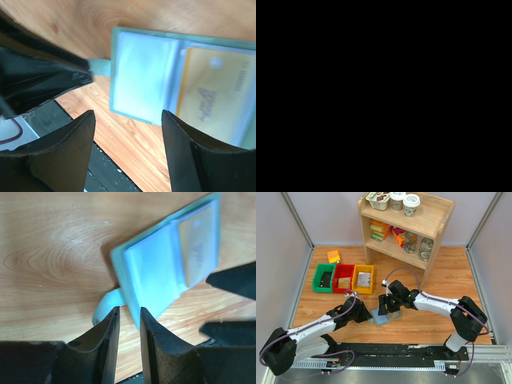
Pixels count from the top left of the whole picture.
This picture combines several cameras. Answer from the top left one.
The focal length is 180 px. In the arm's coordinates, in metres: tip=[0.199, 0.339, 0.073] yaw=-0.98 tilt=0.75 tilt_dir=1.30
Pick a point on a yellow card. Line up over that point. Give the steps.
Yellow card: at (217, 90)
Where the gripper would land: (151, 95)
Error right in the picture ~ 0.062 m
Error up in the picture ~ 0.017 m
Picture right, in the arm's axes = (cos(yaw), sin(yaw)) = (cos(-0.98), sin(-0.98)) = (0.557, -0.830)
Picture up, in the arm's axes = (-sin(yaw), cos(yaw)) = (0.830, 0.557)
Move = error right * picture right + error up * picture up = 0.062 * (0.557, -0.830) + 0.017 * (0.830, 0.557) = (0.049, -0.042) m
Goal = tip + move = (0.199, 0.339) + (0.049, -0.042) = (0.248, 0.297) m
Distance to move = sqrt(0.049**2 + (-0.042)**2) = 0.065 m
Already lined up (within 0.02 m)? 0.065 >= 0.02, so no
